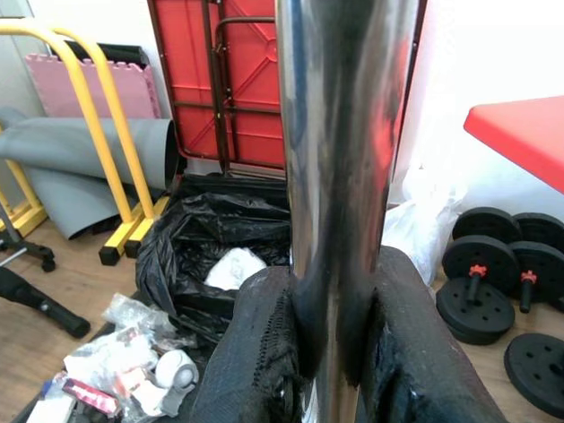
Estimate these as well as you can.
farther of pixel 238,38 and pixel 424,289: Pixel 238,38.
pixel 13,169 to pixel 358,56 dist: 1654 millimetres.
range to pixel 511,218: 1129 millimetres.
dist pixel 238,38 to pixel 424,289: 1213 millimetres.
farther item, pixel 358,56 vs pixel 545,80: Pixel 545,80.
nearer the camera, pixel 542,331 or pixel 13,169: Pixel 542,331.
